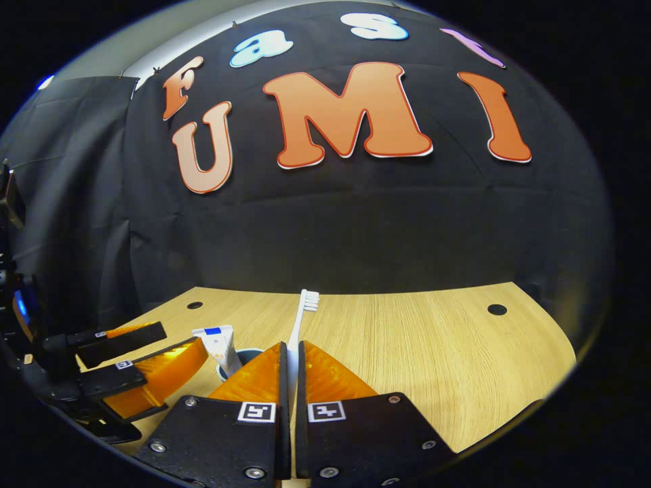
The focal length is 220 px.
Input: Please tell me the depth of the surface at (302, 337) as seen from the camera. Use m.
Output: 0.389 metres
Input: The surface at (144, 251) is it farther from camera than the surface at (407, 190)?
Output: yes
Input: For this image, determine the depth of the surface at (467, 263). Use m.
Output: 0.437 metres
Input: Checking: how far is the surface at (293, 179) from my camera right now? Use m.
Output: 0.491 metres
